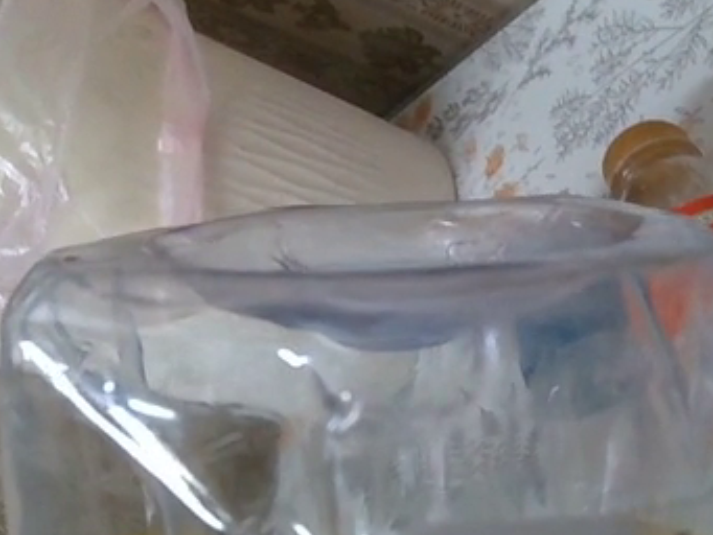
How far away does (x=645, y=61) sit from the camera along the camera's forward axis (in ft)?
1.356

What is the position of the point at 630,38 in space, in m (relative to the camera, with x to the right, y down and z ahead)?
(0.147, -0.123, 0.429)

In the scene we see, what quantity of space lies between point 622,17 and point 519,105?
92 mm

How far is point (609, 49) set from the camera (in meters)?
0.445

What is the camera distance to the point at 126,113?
430 mm

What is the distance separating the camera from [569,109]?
46.4cm

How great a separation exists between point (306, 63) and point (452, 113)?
0.585ft

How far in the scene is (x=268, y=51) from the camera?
71.0 centimetres

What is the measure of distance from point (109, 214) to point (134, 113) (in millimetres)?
56

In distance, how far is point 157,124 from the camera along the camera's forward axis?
0.441 meters

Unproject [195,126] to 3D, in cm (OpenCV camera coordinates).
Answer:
(-8.8, -7.8, 45.2)

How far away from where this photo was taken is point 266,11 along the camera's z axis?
0.658 metres

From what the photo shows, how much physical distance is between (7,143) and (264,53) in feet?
1.144

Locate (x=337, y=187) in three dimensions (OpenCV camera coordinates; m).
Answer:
(-0.011, -0.050, 0.506)

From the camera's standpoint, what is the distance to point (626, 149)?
339 millimetres

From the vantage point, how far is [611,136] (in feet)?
1.385
